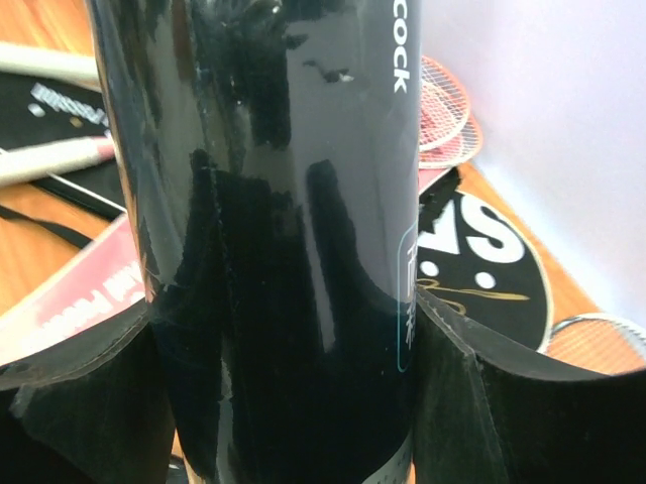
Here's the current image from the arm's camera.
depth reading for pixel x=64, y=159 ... 379 mm
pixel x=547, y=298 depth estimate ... 526 mm
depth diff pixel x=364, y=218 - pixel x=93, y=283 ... -262 mm
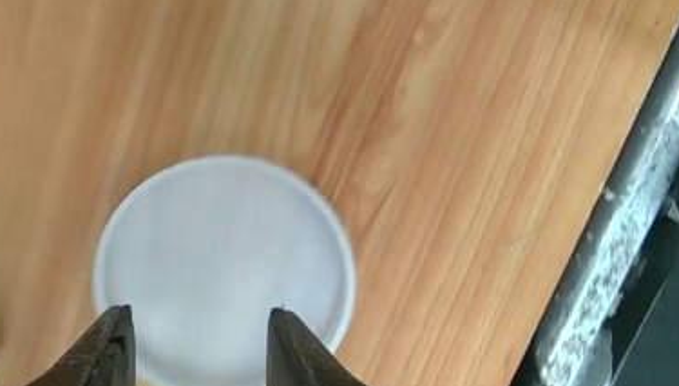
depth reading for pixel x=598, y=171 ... 208 mm
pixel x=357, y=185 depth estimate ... 202 mm
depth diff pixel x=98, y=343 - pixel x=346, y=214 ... -86 mm
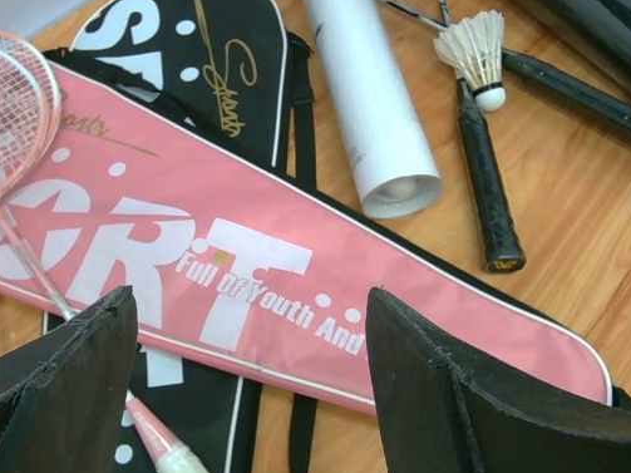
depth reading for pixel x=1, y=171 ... 453 mm
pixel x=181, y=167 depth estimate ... 464 mm
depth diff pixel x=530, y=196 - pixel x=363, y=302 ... 73 mm
